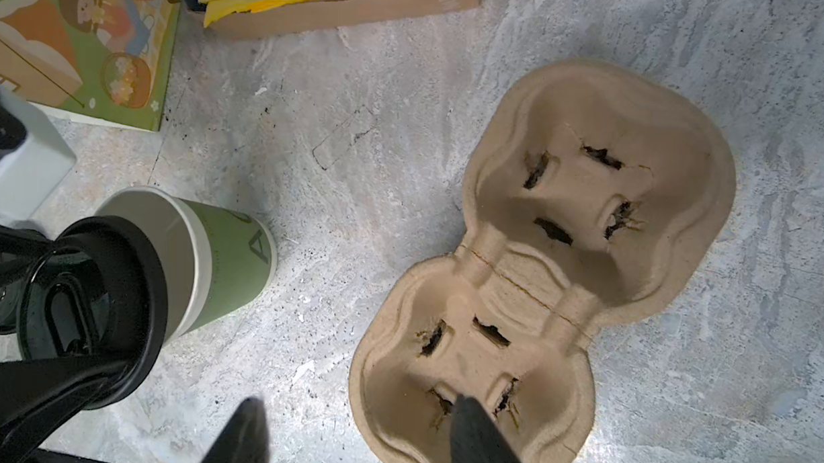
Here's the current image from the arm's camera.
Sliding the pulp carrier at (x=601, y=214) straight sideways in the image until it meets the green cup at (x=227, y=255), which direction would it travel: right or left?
Left.
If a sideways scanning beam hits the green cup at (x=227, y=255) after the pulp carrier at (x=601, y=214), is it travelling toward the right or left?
Left.
